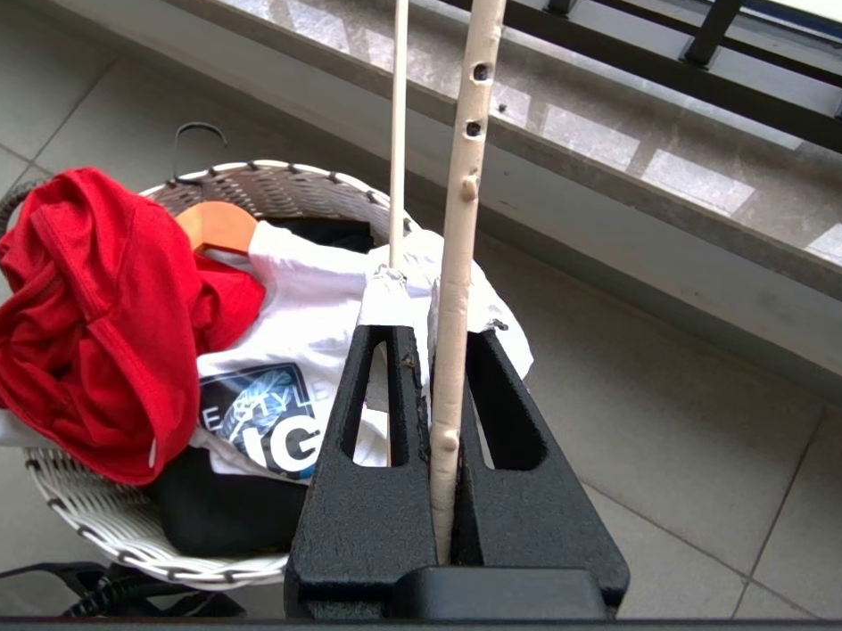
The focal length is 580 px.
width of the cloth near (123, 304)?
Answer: Width-wise, the cloth near (123, 304) comes in at 169 millimetres.
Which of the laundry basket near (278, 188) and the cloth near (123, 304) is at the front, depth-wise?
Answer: Between the laundry basket near (278, 188) and the cloth near (123, 304), the one that comes first in depth is the cloth.
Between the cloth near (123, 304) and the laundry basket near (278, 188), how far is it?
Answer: Between the laundry basket near (278, 188) and the cloth near (123, 304), the distance is 189 millimetres.
